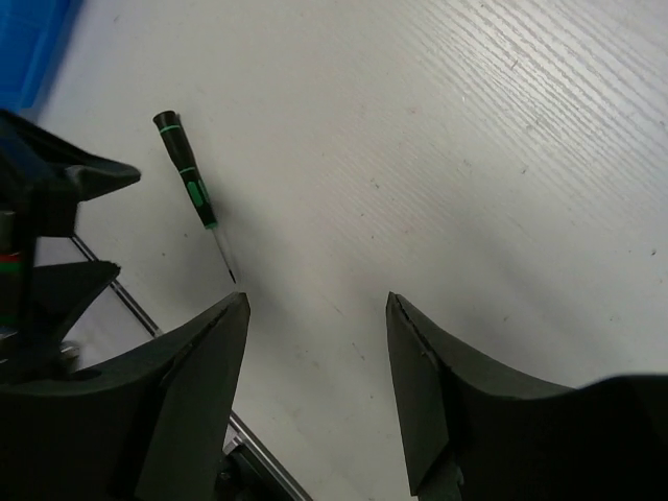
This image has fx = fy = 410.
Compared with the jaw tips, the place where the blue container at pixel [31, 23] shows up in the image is higher.
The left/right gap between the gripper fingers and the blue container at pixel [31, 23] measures 243 mm to the left.
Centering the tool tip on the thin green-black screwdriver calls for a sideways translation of 127 mm to the left.
